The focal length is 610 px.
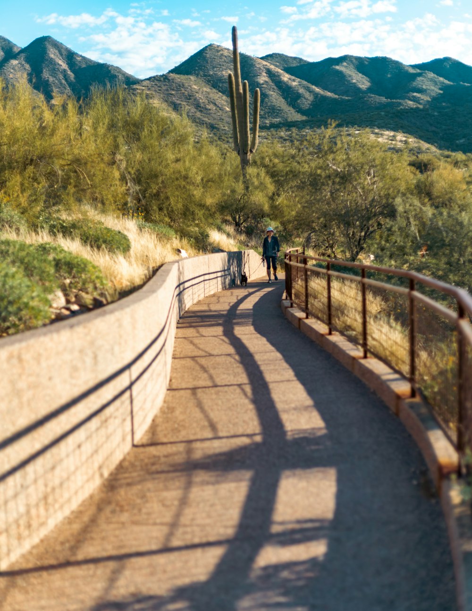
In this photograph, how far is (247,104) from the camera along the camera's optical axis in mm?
28328

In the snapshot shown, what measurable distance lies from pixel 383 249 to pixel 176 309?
11.6m

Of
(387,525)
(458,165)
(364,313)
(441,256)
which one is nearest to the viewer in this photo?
(387,525)

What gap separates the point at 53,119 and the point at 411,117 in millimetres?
64089

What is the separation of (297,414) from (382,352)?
173cm

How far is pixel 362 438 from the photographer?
5.35 metres

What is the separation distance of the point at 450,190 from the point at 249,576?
31.5 meters

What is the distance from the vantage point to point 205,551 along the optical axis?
3723mm

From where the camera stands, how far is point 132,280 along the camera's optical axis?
1003 cm

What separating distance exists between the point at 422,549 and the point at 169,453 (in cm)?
243

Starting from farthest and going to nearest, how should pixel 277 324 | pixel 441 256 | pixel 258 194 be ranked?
pixel 258 194 > pixel 441 256 > pixel 277 324

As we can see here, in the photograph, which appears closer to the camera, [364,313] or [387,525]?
[387,525]

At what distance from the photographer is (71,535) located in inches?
162

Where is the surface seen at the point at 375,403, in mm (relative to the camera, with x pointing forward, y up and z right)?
(6219, -998, 1414)

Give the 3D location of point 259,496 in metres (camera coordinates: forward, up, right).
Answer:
(4.38, -1.36, 0.17)

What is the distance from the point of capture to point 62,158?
1775cm

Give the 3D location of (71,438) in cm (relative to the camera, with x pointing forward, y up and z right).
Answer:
(441, -96, -119)

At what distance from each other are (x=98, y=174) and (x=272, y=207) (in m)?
19.9

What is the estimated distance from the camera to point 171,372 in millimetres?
8203

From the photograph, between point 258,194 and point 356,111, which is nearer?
point 258,194

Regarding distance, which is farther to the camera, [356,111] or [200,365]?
[356,111]

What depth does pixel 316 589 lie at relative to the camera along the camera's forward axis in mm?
3273

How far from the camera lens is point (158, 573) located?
3.53 m
